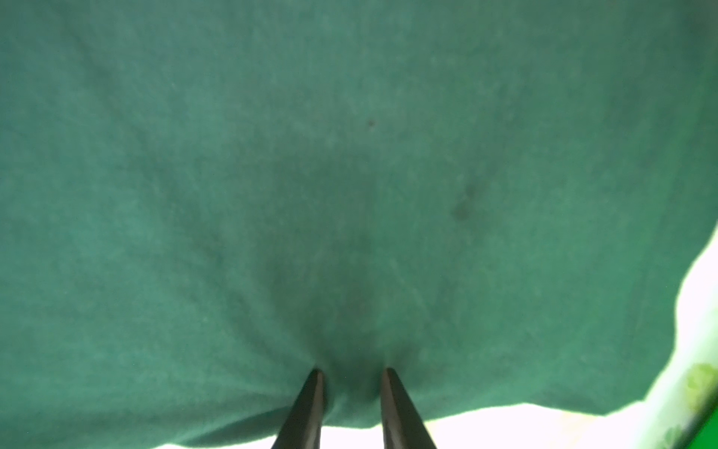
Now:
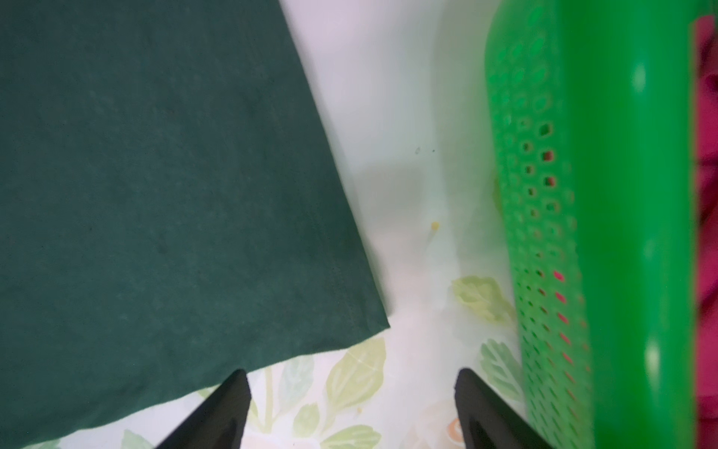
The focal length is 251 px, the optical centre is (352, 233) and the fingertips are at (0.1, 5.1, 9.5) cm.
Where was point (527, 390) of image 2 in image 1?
out of view
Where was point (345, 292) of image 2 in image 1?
[636, 351]
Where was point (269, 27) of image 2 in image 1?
out of view
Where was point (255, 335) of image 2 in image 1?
[504, 370]
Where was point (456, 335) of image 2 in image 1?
[658, 415]
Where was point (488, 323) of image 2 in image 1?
[687, 410]
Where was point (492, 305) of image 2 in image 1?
[702, 394]
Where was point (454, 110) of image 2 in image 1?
out of view
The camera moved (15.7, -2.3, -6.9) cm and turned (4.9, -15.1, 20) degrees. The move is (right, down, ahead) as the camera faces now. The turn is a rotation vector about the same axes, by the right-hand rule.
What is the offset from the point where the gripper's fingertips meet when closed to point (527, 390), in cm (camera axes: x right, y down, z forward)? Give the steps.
Same point in image 1: out of view, so can't triangulate
Depth: about 14.6 cm
Right of the camera: about 10.2 cm
Down from the camera: about 8.5 cm
Offset = (right, down, depth) - fingertips = (10.2, 8.5, 14.6) - (0.1, 5.1, 9.5) = (10.1, 3.4, 5.1) cm
Between the fingers? no
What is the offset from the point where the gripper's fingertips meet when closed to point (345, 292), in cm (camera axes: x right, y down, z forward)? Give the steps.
Same point in image 1: (636, 351)
Lens distortion: small
Without the rotation = (636, 351) rotated by (-4.9, 15.1, -20) degrees = (929, 266)
Disparity in x = 929 - 345 = 584 px
Pixels from centre = 929 - 352 = 577 px
Depth = (focal length * move right - pixels from centre * move ahead) / disparity = (251 * 15.7 - 577 * (-6.9)) / 584 = (3940.7 - (-3981.3)) / 584 = 7922 / 584 = 13.6 cm
Right of the camera: about -0.4 cm
Down from the camera: about 2.9 cm
Offset = (right, down, depth) - fingertips = (-0.4, 2.9, 13.6) - (0.1, 5.1, 9.5) = (-0.5, -2.2, 4.1) cm
Between the fingers? no
